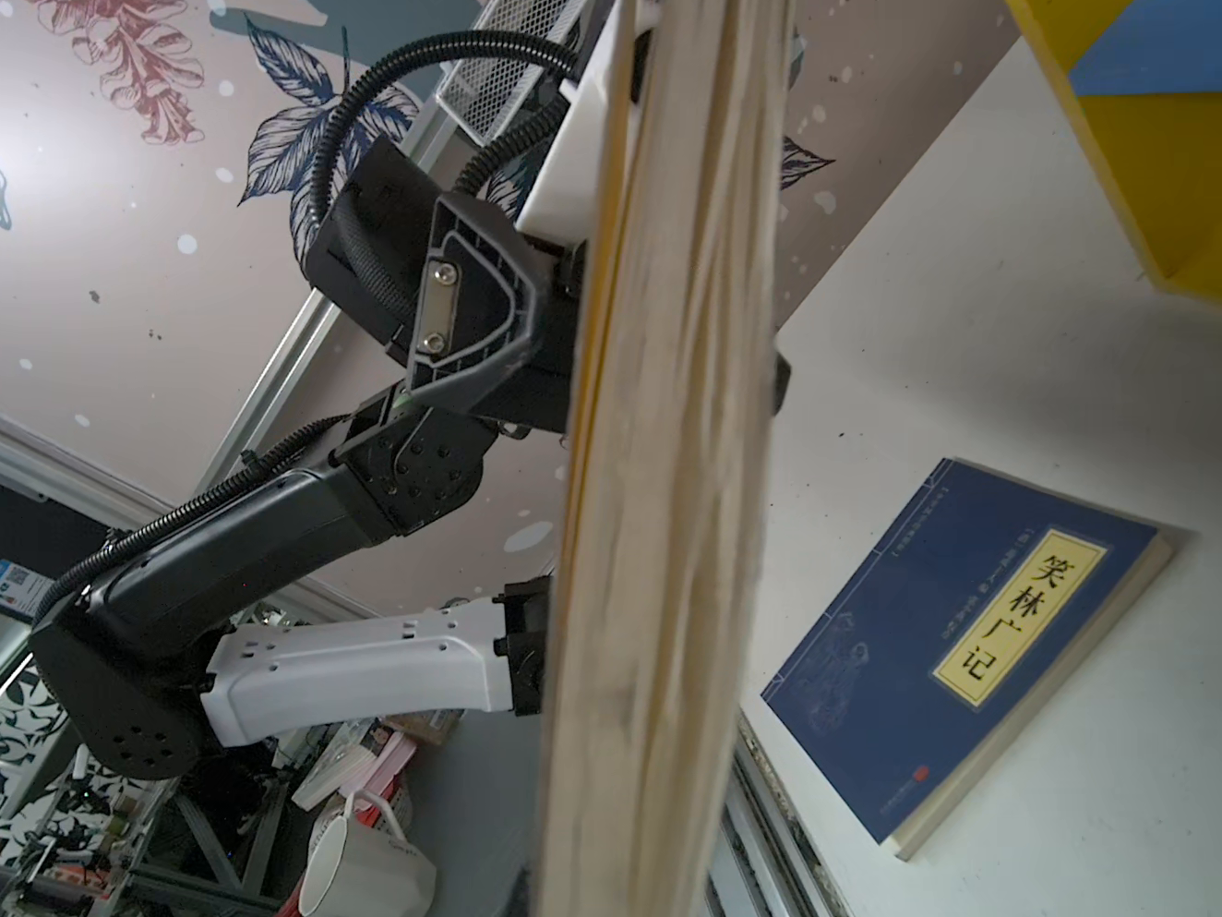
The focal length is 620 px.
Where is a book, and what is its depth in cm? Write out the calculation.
Pixel: (1004, 573)
Edges: (826, 777), (1066, 497)
Apparent size = √((1066 − 826)² + (777 − 497)²) = 369 px
Actual size ≈ 18.6 cm
Depth = focal length × actual size ÷ apparent size = 620 × 18.6 ÷ 369 = 31.3 cm
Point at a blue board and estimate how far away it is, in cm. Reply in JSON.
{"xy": [1189, 42], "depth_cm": 23.4}
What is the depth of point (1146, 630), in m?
0.280
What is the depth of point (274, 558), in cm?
34.6
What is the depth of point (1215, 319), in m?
0.319
